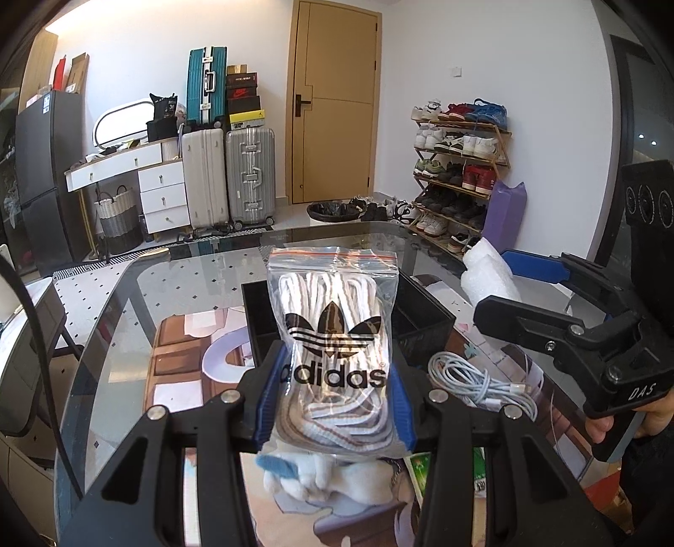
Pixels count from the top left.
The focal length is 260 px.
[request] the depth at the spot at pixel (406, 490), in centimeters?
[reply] About 14 centimeters
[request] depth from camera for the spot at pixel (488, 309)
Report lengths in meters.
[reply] About 0.10 meters
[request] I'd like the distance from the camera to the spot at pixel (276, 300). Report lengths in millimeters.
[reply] About 131 millimeters
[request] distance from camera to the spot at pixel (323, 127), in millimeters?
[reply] About 2103 millimeters
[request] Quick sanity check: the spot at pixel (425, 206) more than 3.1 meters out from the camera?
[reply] No
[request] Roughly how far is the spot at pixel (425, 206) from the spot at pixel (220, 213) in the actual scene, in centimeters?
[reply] About 147 centimeters
